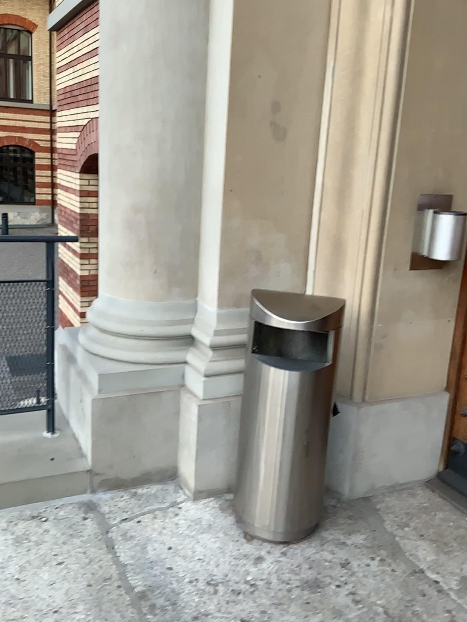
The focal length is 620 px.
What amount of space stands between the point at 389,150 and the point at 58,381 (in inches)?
83.0

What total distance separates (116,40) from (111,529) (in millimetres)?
2185

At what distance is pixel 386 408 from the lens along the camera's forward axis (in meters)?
3.02

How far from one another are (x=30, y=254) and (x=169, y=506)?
1344mm

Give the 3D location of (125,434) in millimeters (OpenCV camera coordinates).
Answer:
(-513, 586, 2948)

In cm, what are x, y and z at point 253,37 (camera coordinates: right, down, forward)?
(9, -120, 268)

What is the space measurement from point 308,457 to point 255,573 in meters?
0.51

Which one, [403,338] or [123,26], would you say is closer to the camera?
[123,26]

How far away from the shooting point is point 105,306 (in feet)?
10.2

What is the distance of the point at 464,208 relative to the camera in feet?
9.71

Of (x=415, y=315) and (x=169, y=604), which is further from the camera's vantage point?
(x=415, y=315)

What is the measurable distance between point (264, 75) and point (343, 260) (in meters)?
0.91

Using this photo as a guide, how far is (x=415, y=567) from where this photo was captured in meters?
2.56

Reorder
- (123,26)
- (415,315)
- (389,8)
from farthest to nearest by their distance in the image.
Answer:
(415,315) → (123,26) → (389,8)

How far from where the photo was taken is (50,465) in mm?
2905

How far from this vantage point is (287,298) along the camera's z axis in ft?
8.17

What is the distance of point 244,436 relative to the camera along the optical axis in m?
2.95

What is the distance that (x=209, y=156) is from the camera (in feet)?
9.33

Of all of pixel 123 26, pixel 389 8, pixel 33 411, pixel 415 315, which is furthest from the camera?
pixel 33 411

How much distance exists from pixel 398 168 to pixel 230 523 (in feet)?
5.73

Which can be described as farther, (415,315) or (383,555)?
(415,315)

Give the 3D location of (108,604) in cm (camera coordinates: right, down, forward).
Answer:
(-45, 104, 221)

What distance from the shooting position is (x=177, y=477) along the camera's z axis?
3.01 meters
